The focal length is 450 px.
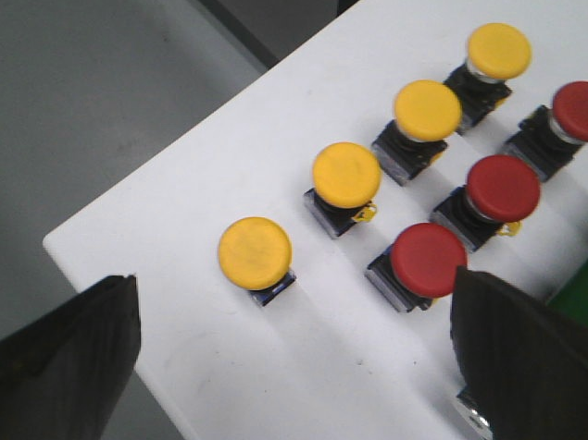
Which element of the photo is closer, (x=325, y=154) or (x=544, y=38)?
(x=325, y=154)

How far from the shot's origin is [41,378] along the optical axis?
0.07 m

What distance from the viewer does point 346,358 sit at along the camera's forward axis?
0.29 m

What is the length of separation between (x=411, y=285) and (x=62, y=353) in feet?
0.60

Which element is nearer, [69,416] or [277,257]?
[69,416]

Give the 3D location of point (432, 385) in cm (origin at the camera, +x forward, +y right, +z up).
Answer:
(28.6, 8.5, -10.1)

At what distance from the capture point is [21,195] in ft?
3.60

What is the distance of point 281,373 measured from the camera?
0.941ft

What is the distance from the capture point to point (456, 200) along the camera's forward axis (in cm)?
27.9

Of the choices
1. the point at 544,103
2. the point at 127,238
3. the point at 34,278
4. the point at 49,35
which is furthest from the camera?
the point at 49,35

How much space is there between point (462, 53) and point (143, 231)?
0.28 m

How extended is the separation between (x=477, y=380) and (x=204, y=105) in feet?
3.83

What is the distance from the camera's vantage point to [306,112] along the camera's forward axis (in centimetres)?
33.7

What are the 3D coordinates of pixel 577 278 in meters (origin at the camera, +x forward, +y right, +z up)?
(0.242, 0.149, -0.031)

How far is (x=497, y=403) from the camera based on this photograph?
0.286 feet

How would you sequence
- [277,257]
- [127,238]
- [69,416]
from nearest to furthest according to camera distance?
[69,416]
[277,257]
[127,238]

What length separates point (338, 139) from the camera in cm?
33.2

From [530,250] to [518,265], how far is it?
1.4 cm

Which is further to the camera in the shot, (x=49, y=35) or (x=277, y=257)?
(x=49, y=35)

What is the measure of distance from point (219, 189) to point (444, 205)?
0.501 feet

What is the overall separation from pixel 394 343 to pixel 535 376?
22.3 cm

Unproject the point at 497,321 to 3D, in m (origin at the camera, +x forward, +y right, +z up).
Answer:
(0.088, 0.039, -0.019)

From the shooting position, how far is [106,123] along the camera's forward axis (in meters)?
1.16
